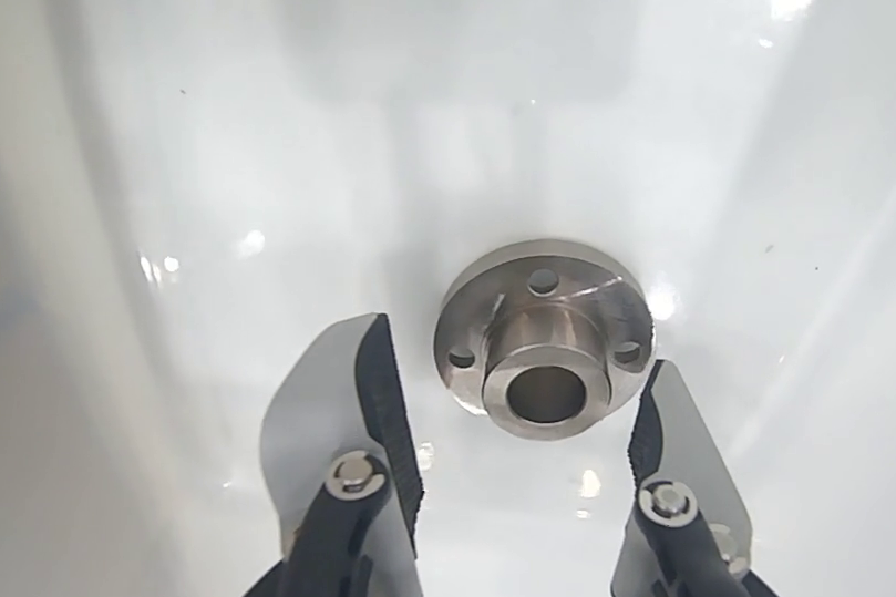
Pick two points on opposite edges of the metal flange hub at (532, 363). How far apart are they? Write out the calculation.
Real size ≈ 4.9 cm
Opposite edges: (500, 428), (591, 247)
Size in the image = sqrt((591 - 500)^2 + (428 - 247)^2) = 203 px
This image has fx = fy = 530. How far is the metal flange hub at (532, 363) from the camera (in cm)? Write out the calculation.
Depth = focal length * real size / size in the image = 530 * 4.9 / 203 = 12.8 cm
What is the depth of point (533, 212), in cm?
12.0
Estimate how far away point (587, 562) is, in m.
0.21
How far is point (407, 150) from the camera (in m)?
0.11
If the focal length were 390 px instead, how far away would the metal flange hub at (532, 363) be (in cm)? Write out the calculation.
Depth = focal length * real size / size in the image = 390 * 4.9 / 203 = 9.4 cm
